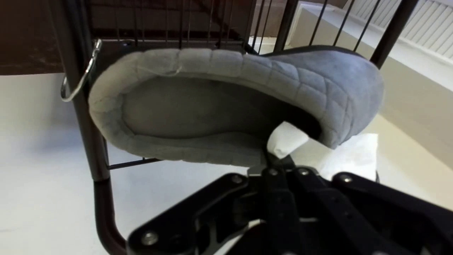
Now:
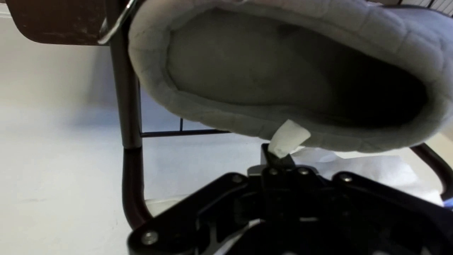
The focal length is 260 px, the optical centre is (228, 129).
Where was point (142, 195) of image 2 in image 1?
[114, 223]
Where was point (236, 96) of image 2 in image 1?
[185, 132]
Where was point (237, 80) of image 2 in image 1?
[183, 120]
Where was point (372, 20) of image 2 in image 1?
[274, 77]
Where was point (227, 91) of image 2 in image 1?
[176, 129]
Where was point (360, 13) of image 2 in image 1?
[265, 72]
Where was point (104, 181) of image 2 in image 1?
[76, 203]
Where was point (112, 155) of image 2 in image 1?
[81, 176]
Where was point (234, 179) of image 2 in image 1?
on the gripper
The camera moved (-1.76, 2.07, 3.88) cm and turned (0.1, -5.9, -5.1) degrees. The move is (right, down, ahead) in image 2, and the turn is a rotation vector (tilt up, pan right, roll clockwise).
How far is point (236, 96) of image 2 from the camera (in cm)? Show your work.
Same point in image 1: (185, 132)
Lens distortion: small
Corrected for the turn = (185, 132) rotated by (-0.1, 5.9, 5.1) degrees = (212, 130)
Parallax in y = 130 - 96 = 34 px
Pixels from centre = 130 - 129 = 1 px
Depth = (focal length * move down - pixels from centre * move ahead) / parallax = (260 * 2.07 - 1 * 3.88) / 34 = (538.2 - 3.88) / 34 = 534.32 / 34 = 15.7 cm
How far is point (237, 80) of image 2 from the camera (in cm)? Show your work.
Same point in image 1: (183, 120)
Lens distortion: small
Corrected for the turn = (183, 120) rotated by (-0.1, 5.9, 5.1) degrees = (211, 118)
Parallax in y = 118 - 80 = 38 px
Pixels from centre = 118 - 129 = -11 px
Depth = (focal length * move down - pixels from centre * move ahead) / parallax = (260 * 2.07 - (-11) * 3.88) / 38 = (538.2 - (-42.68)) / 38 = 580.88 / 38 = 15.3 cm
